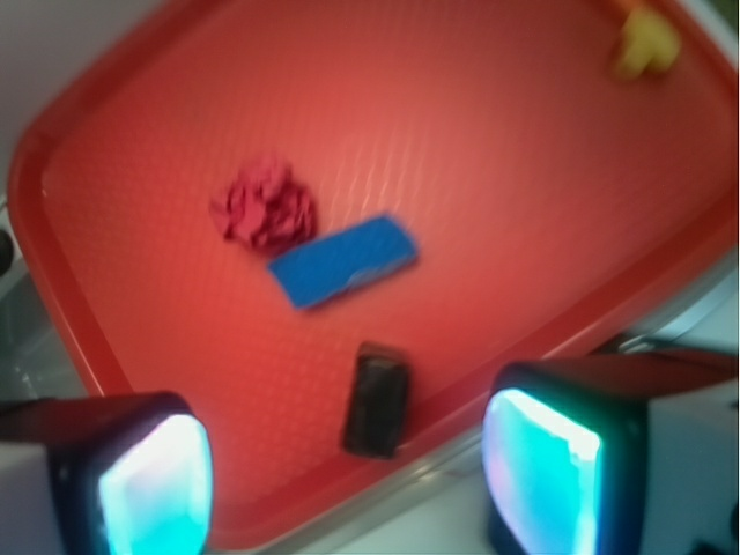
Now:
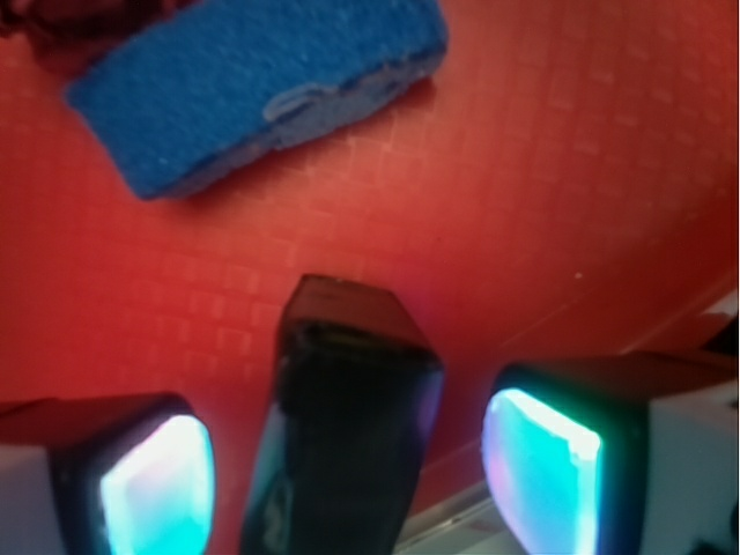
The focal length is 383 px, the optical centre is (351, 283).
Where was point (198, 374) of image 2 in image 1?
[308, 389]
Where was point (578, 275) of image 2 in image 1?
[492, 343]
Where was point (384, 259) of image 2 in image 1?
[398, 335]
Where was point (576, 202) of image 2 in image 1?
[488, 309]
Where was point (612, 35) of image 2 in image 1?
[502, 231]
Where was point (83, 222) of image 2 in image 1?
[259, 315]
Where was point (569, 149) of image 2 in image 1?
[483, 285]
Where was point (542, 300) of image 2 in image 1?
[475, 355]
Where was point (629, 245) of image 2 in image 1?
[517, 329]
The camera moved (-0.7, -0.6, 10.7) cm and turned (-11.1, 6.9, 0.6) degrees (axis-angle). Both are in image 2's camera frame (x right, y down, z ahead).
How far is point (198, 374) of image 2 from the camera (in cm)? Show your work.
Match in image 1: (308, 389)
Lens distortion: small
With the camera's turn undone = (308, 389) rotated by (11.1, -6.9, -0.6) degrees = (263, 314)
Disparity in x = 263 − 198 = 65 px
Pixels from centre = 263 − 351 = -88 px
Depth = (focal length × move right − pixels from centre × move ahead) ÷ disparity = (383 × (-0.7) − (-88) × 10.7) ÷ 65 = (-268.1 − (-941.6)) ÷ 65 = 673.5 ÷ 65 = 10.4 cm
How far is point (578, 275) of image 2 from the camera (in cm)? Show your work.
Match in image 1: (492, 343)
Lens distortion: small
With the camera's turn undone = (492, 343) rotated by (11.1, -6.9, -0.6) degrees = (441, 266)
Disparity in x = 441 − 578 = -137 px
Pixels from centre = 441 − 351 = 90 px
Depth = (focal length × move right − pixels from centre × move ahead) ÷ disparity = (383 × (-0.7) − 90 × 10.7) ÷ (-137) = (-268.1 − 963) ÷ (-137) = -1231.1 ÷ (-137) = 9.0 cm
